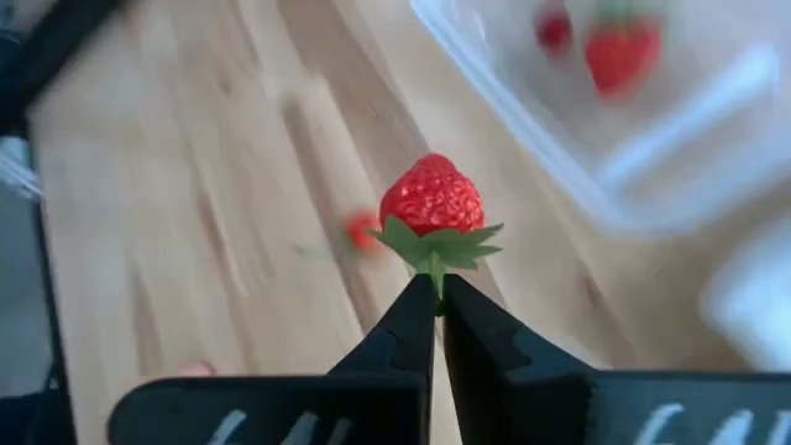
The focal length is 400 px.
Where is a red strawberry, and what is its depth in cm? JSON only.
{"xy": [624, 42], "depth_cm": 17.2}
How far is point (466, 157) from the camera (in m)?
0.230
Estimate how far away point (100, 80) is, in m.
0.403
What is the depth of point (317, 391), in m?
0.035
